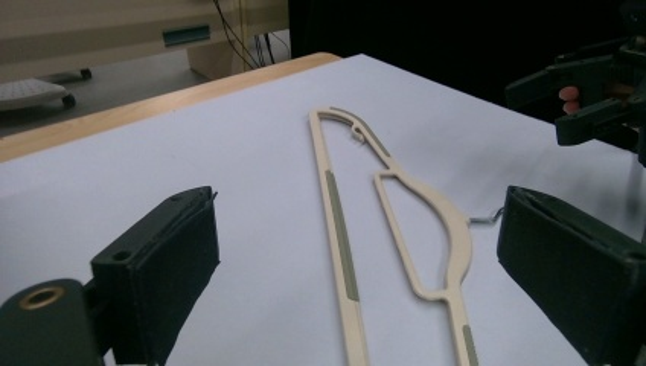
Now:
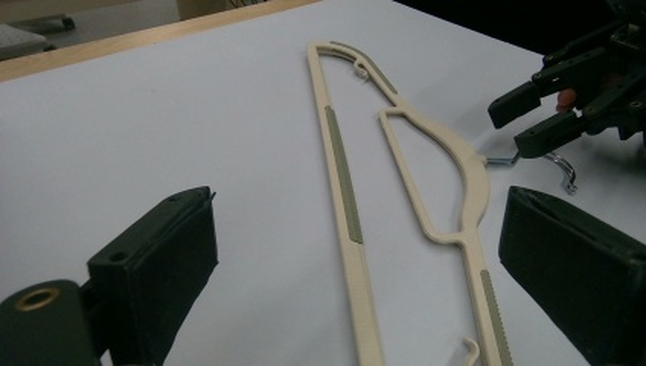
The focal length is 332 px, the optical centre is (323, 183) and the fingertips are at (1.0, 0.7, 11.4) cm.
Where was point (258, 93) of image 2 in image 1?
[265, 157]
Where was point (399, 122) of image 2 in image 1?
[392, 184]
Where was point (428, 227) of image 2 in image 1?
[417, 285]
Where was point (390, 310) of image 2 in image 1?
[383, 363]
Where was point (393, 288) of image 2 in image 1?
[386, 343]
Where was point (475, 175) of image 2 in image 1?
[459, 235]
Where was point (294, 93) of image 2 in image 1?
[298, 157]
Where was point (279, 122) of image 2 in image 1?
[284, 185]
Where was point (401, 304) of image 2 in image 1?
[392, 357]
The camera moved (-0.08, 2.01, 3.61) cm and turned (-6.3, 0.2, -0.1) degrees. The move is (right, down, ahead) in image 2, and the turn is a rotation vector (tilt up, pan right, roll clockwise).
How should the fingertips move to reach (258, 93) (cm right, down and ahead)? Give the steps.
Same point in image 1: (265, 157)
Lens distortion: small
Corrected for the turn = (265, 157) rotated by (6.3, -0.2, 0.1) degrees = (263, 120)
Disparity in y = 120 - 93 = 27 px
Pixels from centre = 120 - 183 = -63 px
Depth = (focal length · move down - pixels from centre · move ahead) / disparity = (332 · 2.01 - (-63) · 3.61) / 27 = (667.32 - (-227.43)) / 27 = 894.75 / 27 = 33.1 cm
Right of the camera = (x - centre x) · depth / focal length = (258 - 323) · 33.1 / 332 = -6.5 cm
Down from the camera = (y - centre y) · depth / focal length = (93 - 183) · 33.1 / 332 = -9.0 cm
Offset = (right, down, depth) - fingertips = (-6.5, -9.0, 33.1) - (1.0, 0.7, 11.4) = (-7.5, -9.7, 21.7) cm
If I closed now, would that point be between the fingertips? no
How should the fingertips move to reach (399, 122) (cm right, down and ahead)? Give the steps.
Same point in image 1: (392, 184)
Lens distortion: small
Corrected for the turn = (392, 184) rotated by (6.3, -0.2, 0.1) degrees = (391, 147)
Disparity in y = 147 - 122 = 25 px
Pixels from centre = 147 - 183 = -36 px
Depth = (focal length · move down - pixels from centre · move ahead) / disparity = (332 · 2.01 - (-36) · 3.61) / 25 = (667.32 - (-129.96)) / 25 = 797.28 / 25 = 31.9 cm
Right of the camera = (x - centre x) · depth / focal length = (399 - 323) · 31.9 / 332 = 7.3 cm
Down from the camera = (y - centre y) · depth / focal length = (122 - 183) · 31.9 / 332 = -5.9 cm
Offset = (right, down, depth) - fingertips = (7.3, -5.9, 31.9) - (1.0, 0.7, 11.4) = (6.3, -6.6, 20.5) cm
If I closed now, would that point be between the fingertips? no
